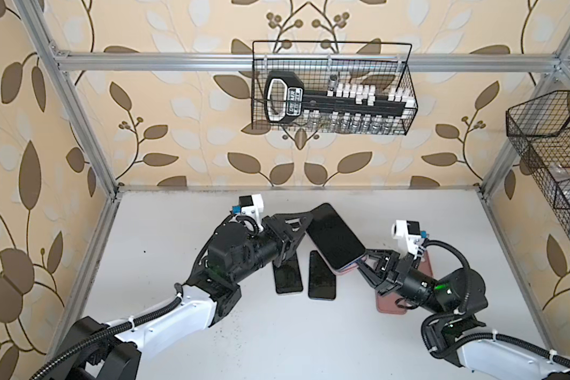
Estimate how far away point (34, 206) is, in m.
0.900
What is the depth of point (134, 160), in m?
1.193
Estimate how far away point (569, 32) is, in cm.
88.0
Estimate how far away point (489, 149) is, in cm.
114.6
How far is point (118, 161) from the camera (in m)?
1.193
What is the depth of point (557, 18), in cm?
86.8
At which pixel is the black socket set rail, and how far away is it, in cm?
(286, 96), 84.2 cm
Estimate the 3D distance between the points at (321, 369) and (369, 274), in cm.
29.9
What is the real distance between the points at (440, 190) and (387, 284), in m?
0.678
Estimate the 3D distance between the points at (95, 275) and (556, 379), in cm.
100.9
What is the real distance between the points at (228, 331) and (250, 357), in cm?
8.2
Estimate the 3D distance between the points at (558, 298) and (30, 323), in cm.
124.2
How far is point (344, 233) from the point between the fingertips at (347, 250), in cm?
3.3
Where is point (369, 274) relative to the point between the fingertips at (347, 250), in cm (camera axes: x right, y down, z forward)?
3.3, 4.0, -2.9
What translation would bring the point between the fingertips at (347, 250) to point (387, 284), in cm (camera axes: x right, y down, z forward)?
5.9, 5.5, -5.1
